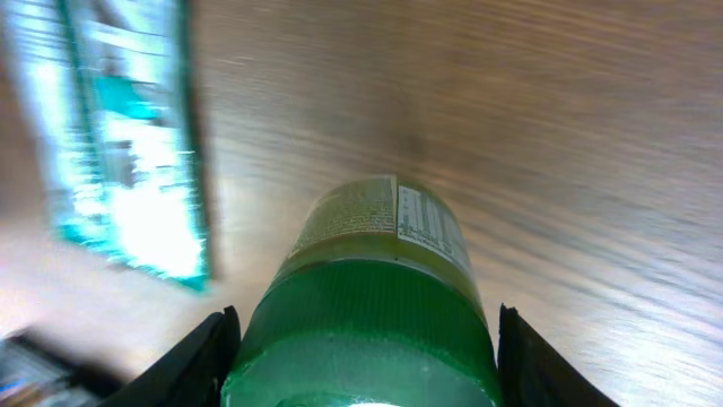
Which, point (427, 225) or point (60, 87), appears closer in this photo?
point (427, 225)

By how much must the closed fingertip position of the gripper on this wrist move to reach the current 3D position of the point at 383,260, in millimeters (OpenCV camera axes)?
(6, -21, -9)

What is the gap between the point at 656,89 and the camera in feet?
0.433

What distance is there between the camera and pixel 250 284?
25.8 cm

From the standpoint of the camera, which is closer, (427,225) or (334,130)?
(427,225)

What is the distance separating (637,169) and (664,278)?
0.053m

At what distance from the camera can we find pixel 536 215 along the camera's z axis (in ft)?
0.547

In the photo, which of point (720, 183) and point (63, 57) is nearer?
point (720, 183)

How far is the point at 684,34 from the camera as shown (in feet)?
0.404

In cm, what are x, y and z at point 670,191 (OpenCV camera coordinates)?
(12.4, -0.4, 14.4)

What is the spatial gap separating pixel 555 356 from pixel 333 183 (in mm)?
143

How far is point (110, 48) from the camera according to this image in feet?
0.633

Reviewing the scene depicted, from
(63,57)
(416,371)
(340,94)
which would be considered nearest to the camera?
(416,371)

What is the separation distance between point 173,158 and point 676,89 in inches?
9.34

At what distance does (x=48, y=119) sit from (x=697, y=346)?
15.03 inches

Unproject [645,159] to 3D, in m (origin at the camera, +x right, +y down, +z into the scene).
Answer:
(0.113, -0.017, 0.142)

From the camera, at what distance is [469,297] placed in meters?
0.091

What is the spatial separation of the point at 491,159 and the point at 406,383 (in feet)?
0.386

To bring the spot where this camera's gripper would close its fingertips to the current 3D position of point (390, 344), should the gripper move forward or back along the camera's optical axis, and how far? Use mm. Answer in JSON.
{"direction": "back", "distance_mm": 25}

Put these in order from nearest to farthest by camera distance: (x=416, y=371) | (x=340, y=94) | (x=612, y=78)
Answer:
(x=416, y=371)
(x=612, y=78)
(x=340, y=94)

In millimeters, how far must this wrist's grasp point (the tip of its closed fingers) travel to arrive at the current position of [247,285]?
184

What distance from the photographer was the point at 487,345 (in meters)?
0.085

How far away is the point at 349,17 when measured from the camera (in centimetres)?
15.9

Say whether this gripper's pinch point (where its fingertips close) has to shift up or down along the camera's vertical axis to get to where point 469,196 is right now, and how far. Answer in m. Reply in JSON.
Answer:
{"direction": "up", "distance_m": 0.038}

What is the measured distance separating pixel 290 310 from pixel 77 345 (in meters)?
0.468

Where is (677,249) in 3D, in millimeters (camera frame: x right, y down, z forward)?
(133, 19, 152)

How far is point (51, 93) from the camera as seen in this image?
0.224m
